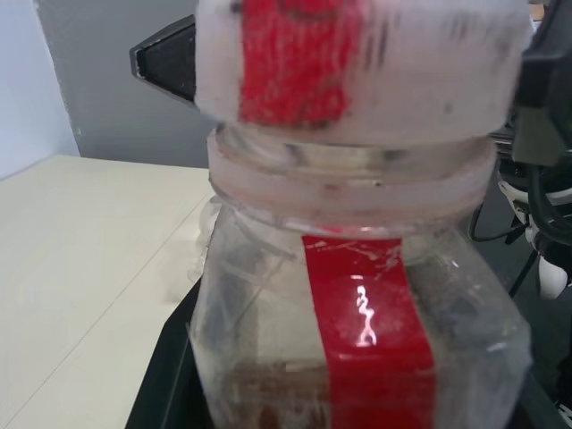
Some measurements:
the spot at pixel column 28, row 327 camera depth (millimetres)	337
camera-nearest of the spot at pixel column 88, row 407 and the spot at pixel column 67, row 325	spot at pixel column 88, row 407
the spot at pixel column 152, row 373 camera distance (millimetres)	62
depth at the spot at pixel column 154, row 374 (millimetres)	61
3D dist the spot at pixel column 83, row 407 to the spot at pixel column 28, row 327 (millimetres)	126
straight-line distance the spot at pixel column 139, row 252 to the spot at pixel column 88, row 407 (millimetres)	208
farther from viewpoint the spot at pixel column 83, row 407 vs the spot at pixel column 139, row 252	spot at pixel column 139, row 252
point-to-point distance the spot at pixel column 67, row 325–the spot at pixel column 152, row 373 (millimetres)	345
